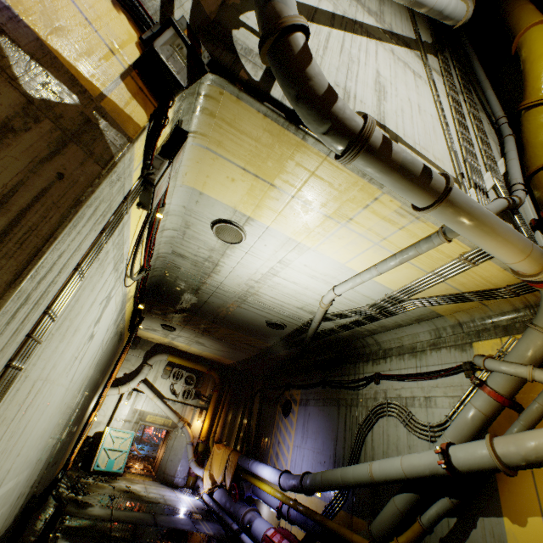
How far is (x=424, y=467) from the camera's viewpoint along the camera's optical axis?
5672mm

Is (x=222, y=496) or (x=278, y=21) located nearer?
(x=278, y=21)

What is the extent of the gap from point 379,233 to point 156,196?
13.5 ft

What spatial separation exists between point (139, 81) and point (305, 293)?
21.3 feet

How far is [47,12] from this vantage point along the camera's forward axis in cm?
207

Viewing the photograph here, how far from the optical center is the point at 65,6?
2182mm

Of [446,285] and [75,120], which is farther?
[446,285]

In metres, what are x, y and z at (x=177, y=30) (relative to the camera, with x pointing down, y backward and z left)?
(-2.43, -2.74, 0.95)

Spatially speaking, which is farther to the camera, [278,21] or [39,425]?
[39,425]

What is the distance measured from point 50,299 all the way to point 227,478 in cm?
1488

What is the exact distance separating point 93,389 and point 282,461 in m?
8.52

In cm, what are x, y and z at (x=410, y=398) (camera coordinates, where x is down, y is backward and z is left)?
(369, -790, -404)

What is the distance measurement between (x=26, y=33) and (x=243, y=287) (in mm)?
7137

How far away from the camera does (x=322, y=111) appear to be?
3275mm

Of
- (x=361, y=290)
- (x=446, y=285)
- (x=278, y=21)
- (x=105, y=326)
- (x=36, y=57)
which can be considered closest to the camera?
(x=36, y=57)

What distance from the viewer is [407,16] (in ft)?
31.7

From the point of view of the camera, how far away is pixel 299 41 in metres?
3.12

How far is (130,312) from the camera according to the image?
8.54m

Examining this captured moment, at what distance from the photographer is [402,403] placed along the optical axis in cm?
805

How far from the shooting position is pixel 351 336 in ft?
33.5

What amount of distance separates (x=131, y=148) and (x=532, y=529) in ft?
28.2

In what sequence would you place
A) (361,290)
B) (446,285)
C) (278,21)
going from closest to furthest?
(278,21) < (446,285) < (361,290)

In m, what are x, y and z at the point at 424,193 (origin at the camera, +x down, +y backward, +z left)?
(-1.09, -3.81, -2.15)
